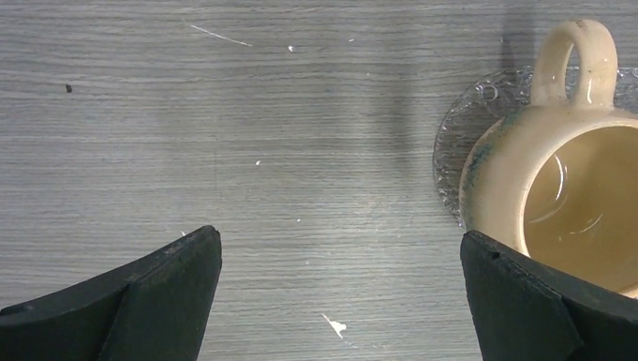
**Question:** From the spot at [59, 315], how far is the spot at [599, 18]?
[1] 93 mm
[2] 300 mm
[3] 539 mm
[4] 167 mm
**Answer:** 2

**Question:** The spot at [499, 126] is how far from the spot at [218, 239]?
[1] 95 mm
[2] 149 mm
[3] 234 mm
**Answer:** 2

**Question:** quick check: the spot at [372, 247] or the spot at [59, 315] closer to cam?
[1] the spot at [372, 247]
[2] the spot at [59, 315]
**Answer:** 2

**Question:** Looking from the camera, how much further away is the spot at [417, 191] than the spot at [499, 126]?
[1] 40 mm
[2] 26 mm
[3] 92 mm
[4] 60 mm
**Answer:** 4

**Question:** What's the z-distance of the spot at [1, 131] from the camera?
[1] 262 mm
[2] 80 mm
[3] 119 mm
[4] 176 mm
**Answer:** 1

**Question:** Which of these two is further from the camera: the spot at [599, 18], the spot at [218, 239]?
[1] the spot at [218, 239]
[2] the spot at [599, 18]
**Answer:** 2

